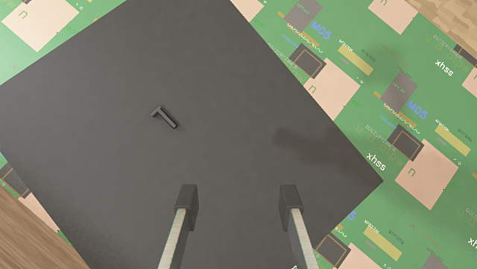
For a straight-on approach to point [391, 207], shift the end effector 216 millimetres to the right and 124 millimetres down.
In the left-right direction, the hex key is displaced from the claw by 100 millimetres to the left.
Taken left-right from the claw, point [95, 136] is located 191 millimetres to the left.
